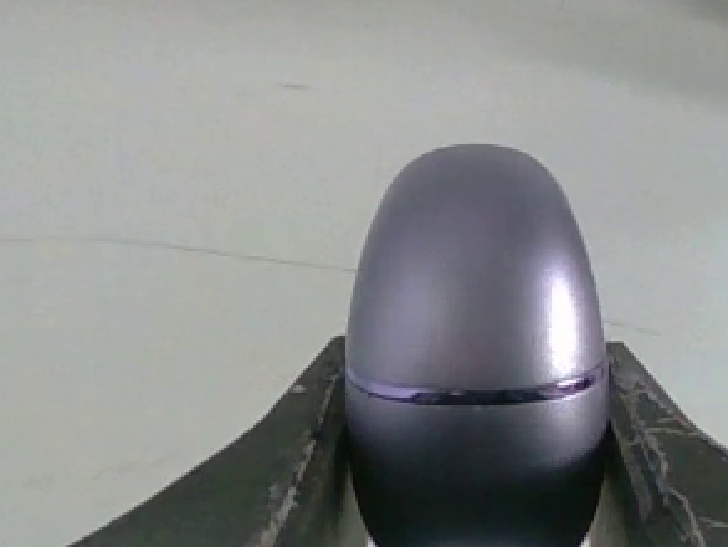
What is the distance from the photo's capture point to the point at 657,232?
372 millimetres

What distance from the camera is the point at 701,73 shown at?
0.40 m

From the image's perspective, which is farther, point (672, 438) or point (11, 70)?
point (11, 70)

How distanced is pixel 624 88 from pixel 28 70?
8.31 inches

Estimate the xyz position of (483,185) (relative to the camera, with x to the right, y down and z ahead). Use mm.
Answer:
(13, -10, 116)

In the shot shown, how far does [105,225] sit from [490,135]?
0.13m

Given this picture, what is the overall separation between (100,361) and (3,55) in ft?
0.37

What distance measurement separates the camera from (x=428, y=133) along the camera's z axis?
1.237 ft

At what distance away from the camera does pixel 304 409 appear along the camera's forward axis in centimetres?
11.8

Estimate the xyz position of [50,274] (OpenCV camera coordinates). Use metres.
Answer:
(-0.094, 0.000, 0.340)

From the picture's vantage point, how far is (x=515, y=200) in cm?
11.5

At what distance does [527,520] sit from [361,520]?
0.97 inches

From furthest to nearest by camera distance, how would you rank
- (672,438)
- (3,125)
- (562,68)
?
(562,68), (3,125), (672,438)

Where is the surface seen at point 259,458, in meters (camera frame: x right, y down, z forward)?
(-0.009, 0.017, 0.104)

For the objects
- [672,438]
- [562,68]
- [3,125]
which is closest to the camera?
[672,438]

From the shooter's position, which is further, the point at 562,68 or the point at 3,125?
the point at 562,68

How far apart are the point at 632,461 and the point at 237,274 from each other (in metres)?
0.26

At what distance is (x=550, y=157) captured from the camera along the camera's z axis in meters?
0.38

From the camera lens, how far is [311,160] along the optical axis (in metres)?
0.37

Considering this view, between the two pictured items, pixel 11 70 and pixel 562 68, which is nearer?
pixel 11 70

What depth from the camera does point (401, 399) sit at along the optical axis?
0.10 m

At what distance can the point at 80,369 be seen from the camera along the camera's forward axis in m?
0.33

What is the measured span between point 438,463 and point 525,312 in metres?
0.02
